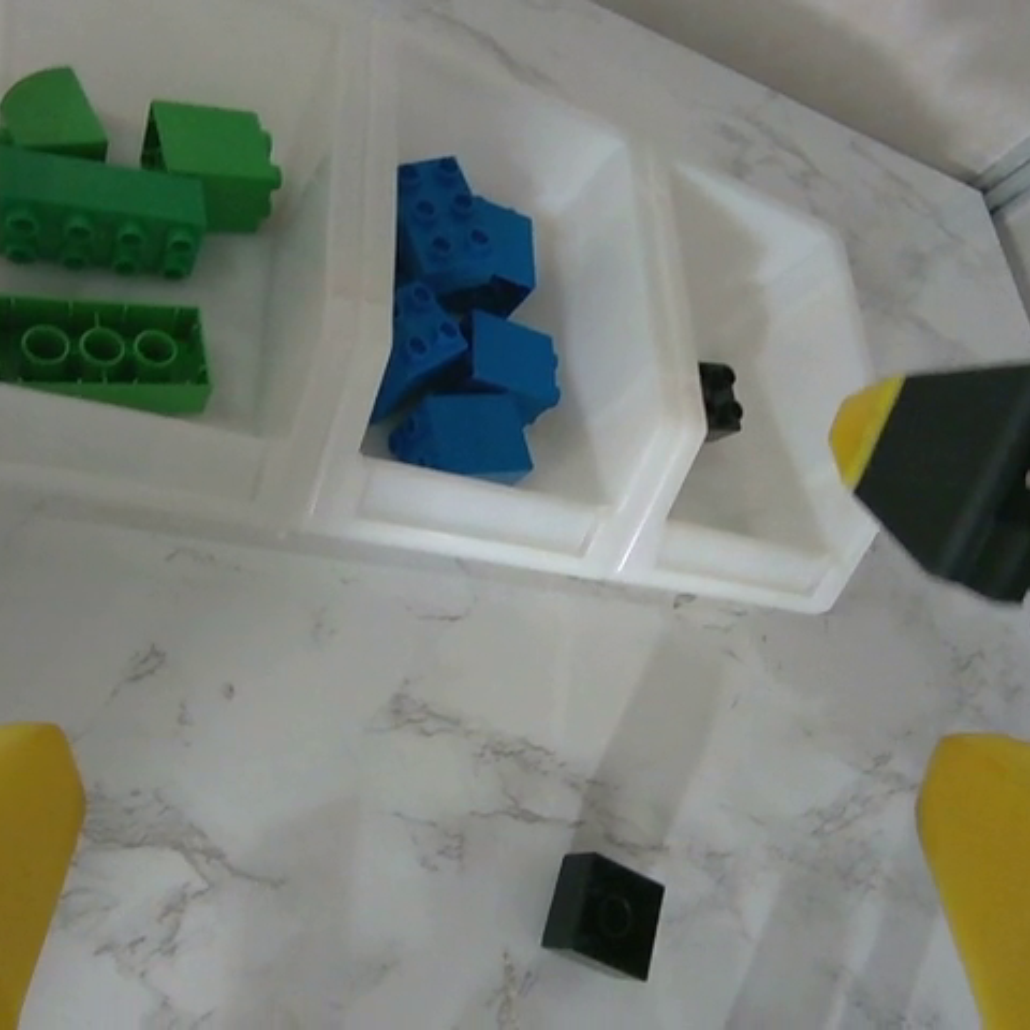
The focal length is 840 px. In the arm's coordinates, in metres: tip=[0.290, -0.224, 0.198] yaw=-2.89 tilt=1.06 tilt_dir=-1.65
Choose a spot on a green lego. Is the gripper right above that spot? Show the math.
Green lego: pixel (209, 144)
Where the gripper would land: (175, 855)
Offset right in the picture ≈ -0.038 m (as if seen from straight overhead; perspective puts the point's pixel right of the landing spot)
Offset up in the picture ≈ 0.232 m
Picture right, in the arm's axes = (cos(yaw), sin(yaw)) = (cos(-2.89), sin(-2.89)) = (-0.969, -0.249)
Picture up, in the arm's axes = (-sin(yaw), cos(yaw)) = (0.249, -0.969)
Move = offset right × picture right + offset up × picture up = -0.038 × (-0.969, -0.249) + 0.232 × (0.249, -0.969) = (0.095, -0.215) m
Target = tip + move = (0.290, -0.224) + (0.095, -0.215) = (0.385, -0.439) m
Distance to move = √(0.095² + (-0.215)²) = 0.235 m
Lined up (within 0.02 m)? 0.235 ≥ 0.02, so no
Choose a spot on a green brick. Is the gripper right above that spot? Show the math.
Green brick: pixel (76, 213)
Where the gripper would land: (175, 855)
Offset right in the picture ≈ -0.071 m
Offset up in the picture ≈ 0.186 m
Picture right, in the arm's axes = (cos(yaw), sin(yaw)) = (cos(-2.89), sin(-2.89)) = (-0.969, -0.249)
Picture up, in the arm's axes = (-sin(yaw), cos(yaw)) = (0.249, -0.969)
Move = offset right × picture right + offset up × picture up = -0.071 × (-0.969, -0.249) + 0.186 × (0.249, -0.969) = (0.115, -0.163) m
Target = tip + move = (0.290, -0.224) + (0.115, -0.163) = (0.405, -0.387) m
Distance to move = √(0.115² + (-0.163)²) = 0.199 m
Lined up (within 0.02 m)? 0.199 ≥ 0.02, so no
